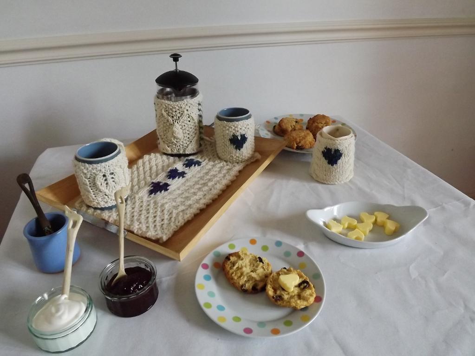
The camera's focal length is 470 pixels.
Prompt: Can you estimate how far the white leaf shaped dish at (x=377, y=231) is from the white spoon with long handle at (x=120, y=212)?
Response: Straight line: 42.4 cm.

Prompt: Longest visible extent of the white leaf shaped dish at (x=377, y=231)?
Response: Around 19.9 cm, longest side.

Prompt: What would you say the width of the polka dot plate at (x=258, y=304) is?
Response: 18.6 cm or so.

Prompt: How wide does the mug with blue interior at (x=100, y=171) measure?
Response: Around 9.3 cm, I'd say.

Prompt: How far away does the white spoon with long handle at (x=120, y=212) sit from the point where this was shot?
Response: 67.0 cm from the camera.

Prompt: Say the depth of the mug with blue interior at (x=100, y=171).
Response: I'd estimate 77.3 cm.

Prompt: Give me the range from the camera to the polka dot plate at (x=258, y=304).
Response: Its depth is about 67.5 cm.

